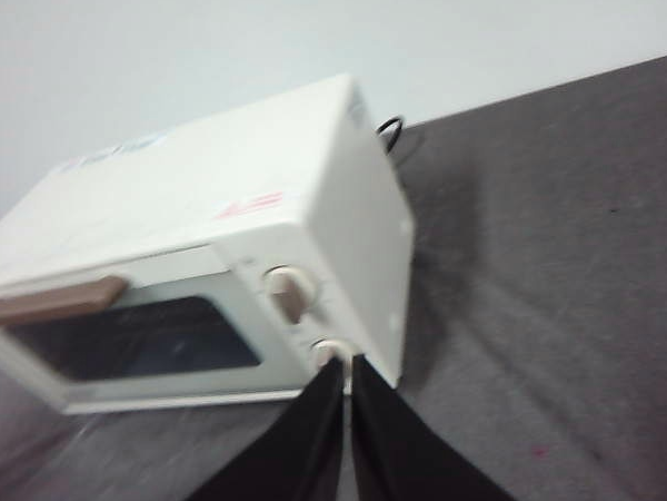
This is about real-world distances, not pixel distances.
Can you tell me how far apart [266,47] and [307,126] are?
0.398m

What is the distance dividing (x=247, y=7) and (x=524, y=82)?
15.28 inches

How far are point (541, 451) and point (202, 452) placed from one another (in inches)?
11.11

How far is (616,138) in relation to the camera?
54.3cm

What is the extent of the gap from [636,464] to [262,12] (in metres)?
0.654

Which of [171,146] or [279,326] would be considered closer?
[279,326]

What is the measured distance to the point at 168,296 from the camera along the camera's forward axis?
0.359m

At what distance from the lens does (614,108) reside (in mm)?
585

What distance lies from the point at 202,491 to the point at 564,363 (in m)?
0.363

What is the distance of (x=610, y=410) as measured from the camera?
0.336 metres

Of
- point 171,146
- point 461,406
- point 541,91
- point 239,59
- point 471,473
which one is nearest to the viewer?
point 471,473

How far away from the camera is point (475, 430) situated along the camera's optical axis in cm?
36.4

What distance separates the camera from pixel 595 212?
0.475 metres

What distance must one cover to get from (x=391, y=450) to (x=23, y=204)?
0.533 m

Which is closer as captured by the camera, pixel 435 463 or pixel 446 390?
pixel 435 463

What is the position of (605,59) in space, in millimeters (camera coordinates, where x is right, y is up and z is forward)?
(349, 245, 639)

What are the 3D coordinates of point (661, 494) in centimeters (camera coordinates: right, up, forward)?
(19.3, -14.4, 28.9)

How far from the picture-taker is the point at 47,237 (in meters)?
0.413

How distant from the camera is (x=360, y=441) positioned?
0.102 m

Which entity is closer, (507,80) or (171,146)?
(171,146)

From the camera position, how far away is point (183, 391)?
46.4cm

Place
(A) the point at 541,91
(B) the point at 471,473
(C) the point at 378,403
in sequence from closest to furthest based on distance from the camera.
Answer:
(B) the point at 471,473 → (C) the point at 378,403 → (A) the point at 541,91

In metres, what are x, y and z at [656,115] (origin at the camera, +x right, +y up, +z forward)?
(0.354, 0.148, 0.545)
